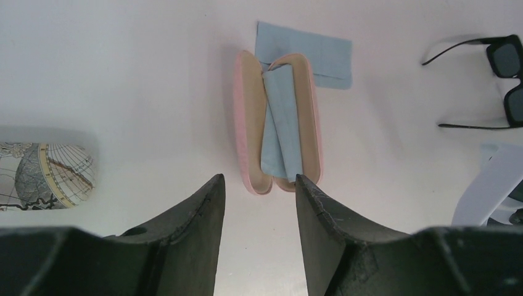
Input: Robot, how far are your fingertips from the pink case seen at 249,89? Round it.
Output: ~0.16 m.
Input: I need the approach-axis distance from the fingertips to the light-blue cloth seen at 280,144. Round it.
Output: ~0.12 m.
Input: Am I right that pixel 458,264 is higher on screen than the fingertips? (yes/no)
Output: No.
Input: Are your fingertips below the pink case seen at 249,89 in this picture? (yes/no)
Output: Yes.
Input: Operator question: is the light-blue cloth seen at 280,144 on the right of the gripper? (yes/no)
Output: Yes.
